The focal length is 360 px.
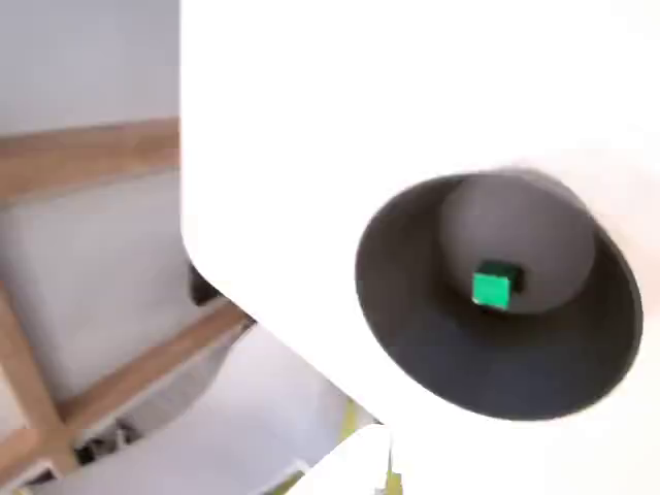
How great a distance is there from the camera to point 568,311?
8.93 inches

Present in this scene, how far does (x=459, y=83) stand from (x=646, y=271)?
0.144 meters

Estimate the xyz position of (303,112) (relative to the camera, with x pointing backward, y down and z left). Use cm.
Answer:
(-26.5, -11.7, -0.2)

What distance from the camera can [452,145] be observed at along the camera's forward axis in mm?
216

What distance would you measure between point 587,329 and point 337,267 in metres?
0.175

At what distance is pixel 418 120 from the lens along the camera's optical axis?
221 mm

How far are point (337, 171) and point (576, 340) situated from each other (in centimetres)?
18.6

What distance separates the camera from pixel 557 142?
186 millimetres

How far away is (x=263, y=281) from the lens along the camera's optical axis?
1.244 ft

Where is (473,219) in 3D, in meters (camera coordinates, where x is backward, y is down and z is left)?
(-0.243, -0.035, -0.117)

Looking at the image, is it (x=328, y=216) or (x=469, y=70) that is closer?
(x=469, y=70)

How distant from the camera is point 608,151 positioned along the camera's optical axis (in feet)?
0.576

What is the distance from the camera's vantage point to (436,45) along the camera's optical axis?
199 mm

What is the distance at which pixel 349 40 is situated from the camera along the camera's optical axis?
0.224 meters

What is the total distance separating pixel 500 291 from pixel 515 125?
0.102 metres

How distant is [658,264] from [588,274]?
3.7 centimetres

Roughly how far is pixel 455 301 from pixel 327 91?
6.95 inches

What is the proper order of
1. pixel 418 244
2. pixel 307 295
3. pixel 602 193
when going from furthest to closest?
pixel 307 295, pixel 418 244, pixel 602 193

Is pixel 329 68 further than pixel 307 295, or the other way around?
pixel 307 295

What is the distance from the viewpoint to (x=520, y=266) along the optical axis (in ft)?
0.788

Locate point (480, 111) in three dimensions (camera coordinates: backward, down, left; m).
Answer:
(-0.200, -0.089, -0.100)

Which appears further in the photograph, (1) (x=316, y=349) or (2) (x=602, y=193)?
(1) (x=316, y=349)

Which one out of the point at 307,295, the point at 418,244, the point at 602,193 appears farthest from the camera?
the point at 307,295
